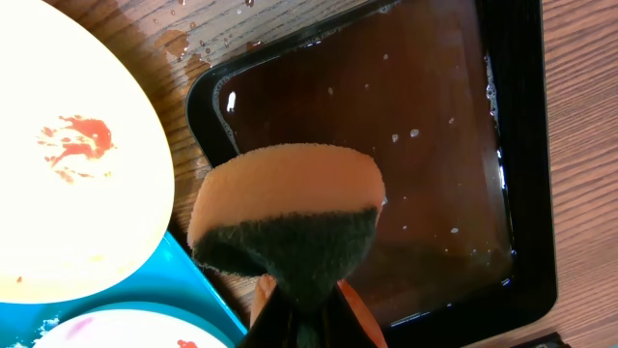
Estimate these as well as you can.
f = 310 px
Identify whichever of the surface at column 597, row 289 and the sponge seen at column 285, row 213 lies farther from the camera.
surface at column 597, row 289

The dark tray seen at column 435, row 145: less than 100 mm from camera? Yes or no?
no

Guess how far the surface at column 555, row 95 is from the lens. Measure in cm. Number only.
22.0

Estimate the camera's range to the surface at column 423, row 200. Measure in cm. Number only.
23.9

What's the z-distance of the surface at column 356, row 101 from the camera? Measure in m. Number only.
0.206

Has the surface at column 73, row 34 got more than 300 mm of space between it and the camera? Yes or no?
no

